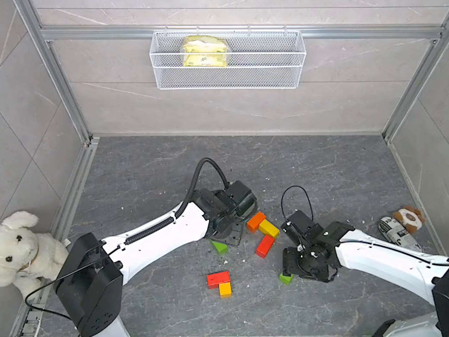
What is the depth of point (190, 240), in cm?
57.4
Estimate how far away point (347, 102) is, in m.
1.160
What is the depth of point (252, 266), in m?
0.905
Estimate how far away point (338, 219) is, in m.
1.000
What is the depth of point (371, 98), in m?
1.152
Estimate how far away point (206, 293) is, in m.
0.855
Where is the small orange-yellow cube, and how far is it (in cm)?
(225, 290), 83.6 cm
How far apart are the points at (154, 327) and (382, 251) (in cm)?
58.3
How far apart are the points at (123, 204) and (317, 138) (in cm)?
76.2
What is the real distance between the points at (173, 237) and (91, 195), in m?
0.652
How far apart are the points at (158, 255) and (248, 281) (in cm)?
44.2
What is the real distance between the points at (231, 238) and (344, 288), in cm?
37.6
